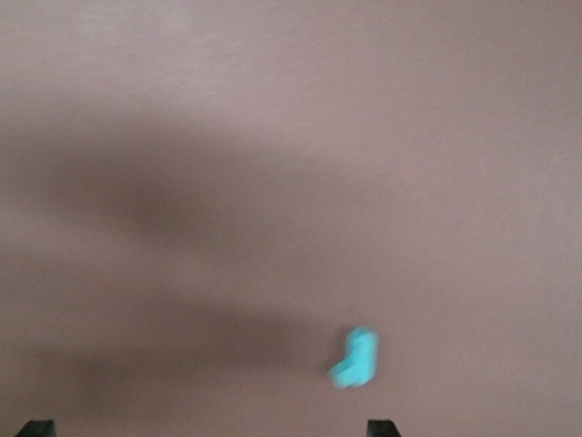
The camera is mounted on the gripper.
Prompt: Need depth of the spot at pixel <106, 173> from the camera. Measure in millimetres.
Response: 203

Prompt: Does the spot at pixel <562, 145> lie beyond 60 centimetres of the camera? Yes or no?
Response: No.

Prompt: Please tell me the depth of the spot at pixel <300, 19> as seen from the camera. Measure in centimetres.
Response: 20.9

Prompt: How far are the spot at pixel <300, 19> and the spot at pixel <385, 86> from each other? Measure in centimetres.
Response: 4.5

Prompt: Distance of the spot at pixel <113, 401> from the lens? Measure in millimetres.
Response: 225

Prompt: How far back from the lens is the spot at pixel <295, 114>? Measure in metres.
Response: 0.216

